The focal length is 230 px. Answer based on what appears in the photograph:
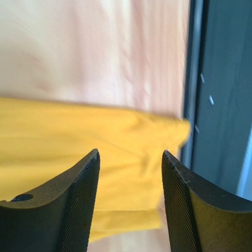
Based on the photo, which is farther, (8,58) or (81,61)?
(81,61)

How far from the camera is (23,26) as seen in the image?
190mm

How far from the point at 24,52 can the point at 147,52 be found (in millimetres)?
122

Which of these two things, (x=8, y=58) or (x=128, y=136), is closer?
(x=8, y=58)

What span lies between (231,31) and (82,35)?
7.36 inches

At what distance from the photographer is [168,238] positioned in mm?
379

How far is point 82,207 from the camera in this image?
0.101m

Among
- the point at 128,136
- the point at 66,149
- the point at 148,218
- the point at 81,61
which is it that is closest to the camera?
the point at 81,61

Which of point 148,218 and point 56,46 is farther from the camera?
point 148,218

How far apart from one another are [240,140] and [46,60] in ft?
1.018

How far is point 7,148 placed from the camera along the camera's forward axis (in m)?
0.219

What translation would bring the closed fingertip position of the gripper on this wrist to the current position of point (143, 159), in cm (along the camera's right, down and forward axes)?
(2.0, 2.2, 14.3)

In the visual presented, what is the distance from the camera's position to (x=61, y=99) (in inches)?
8.86

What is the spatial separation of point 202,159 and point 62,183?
291mm

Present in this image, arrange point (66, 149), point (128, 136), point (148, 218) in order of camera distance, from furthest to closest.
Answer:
point (148, 218)
point (128, 136)
point (66, 149)

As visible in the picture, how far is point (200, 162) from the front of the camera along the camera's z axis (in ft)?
1.128

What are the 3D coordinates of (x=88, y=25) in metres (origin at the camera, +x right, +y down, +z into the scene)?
(-0.035, -0.093, 0.211)

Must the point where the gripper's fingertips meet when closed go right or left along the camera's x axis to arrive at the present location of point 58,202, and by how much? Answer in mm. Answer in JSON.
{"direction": "left", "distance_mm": 24}

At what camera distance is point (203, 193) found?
0.082m

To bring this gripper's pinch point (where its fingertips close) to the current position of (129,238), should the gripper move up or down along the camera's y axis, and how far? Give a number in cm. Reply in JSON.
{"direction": "down", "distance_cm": 14.9}

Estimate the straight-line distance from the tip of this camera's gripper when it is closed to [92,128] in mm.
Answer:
109

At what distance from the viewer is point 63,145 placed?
24.2cm

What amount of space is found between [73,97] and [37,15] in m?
0.077

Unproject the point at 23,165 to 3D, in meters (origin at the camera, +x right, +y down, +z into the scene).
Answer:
(-0.103, 0.040, 0.231)

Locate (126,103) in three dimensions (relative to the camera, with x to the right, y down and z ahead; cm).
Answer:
(0.0, -2.6, 25.6)

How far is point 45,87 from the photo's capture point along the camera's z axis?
21.4 cm

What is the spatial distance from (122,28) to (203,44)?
0.108m
